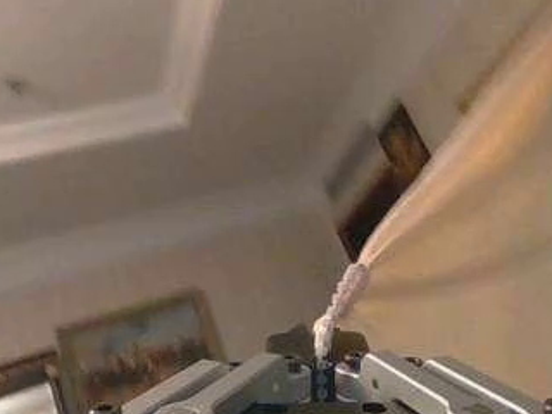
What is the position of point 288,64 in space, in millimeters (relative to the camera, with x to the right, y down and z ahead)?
(59, -656, 3118)

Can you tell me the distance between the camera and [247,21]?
2.712m

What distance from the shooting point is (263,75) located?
3123 millimetres

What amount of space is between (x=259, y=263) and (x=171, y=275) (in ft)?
1.746

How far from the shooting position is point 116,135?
10.081ft

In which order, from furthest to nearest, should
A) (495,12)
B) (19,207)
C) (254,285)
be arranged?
(254,285) > (19,207) > (495,12)

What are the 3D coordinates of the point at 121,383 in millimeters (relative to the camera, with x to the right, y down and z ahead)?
(-806, 923, 3568)

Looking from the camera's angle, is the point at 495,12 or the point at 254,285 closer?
the point at 495,12

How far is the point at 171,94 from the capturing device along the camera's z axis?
3.124 metres

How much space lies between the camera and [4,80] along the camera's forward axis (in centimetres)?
262.5

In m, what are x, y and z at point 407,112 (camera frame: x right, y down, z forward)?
(0.641, -0.458, 3.296)

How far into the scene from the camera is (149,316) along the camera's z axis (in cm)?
376.5

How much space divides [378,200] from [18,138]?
188.0cm

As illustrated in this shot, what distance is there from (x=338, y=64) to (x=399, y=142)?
1.603 feet

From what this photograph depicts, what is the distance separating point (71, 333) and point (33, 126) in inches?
48.17

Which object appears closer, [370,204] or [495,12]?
[495,12]

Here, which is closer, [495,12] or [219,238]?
[495,12]

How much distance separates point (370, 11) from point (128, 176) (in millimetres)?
1454

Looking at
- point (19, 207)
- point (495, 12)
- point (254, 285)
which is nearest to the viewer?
point (495, 12)

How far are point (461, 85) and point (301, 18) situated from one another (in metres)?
0.743

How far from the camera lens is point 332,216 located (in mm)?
4294

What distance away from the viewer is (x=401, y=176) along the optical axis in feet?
11.201

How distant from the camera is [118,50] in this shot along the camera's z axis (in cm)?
273.5
